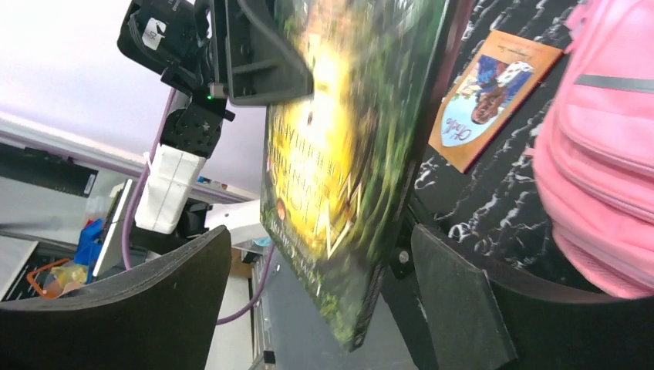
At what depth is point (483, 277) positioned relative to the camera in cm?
8.4

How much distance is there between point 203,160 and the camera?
39.6 centimetres

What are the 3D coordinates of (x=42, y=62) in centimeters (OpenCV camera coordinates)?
(-51.4, -22.6, 59.5)

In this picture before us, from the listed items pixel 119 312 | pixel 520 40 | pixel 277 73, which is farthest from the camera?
pixel 520 40

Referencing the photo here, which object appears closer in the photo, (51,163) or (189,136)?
(189,136)

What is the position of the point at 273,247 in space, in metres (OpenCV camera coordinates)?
(-0.160, 0.175, 0.987)

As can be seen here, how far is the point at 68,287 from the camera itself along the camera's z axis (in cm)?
211.2

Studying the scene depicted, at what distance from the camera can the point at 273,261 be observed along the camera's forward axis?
38.38 inches

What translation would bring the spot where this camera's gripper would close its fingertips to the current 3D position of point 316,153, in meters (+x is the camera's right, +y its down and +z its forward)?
(0.001, -0.039, 0.051)

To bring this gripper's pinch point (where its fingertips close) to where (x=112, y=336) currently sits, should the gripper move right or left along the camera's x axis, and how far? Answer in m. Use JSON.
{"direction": "left", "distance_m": 0.035}

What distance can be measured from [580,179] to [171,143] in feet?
1.34

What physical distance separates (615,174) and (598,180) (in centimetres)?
1.4

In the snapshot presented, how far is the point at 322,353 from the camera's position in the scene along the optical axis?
0.65m

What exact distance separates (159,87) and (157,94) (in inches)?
0.63

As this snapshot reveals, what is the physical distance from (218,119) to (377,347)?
1.375 ft

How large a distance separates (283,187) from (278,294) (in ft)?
2.31

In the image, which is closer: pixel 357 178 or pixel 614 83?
pixel 357 178

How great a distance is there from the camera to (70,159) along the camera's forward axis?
2.202 feet

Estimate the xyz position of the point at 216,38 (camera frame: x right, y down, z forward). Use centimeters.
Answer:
(-8.1, -11.0, 24.3)

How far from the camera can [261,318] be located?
3.051 ft

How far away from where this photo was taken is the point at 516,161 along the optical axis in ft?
1.42

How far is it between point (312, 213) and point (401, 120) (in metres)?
0.10

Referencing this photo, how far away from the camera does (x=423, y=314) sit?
476 mm

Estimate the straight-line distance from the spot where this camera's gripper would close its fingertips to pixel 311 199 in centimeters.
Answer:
6.6

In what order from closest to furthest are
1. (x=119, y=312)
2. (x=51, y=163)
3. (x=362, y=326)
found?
1. (x=119, y=312)
2. (x=362, y=326)
3. (x=51, y=163)

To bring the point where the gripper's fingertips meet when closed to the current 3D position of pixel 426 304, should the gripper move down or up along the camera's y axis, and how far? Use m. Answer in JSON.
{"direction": "down", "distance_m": 0.028}

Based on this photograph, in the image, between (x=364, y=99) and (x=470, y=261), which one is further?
(x=364, y=99)
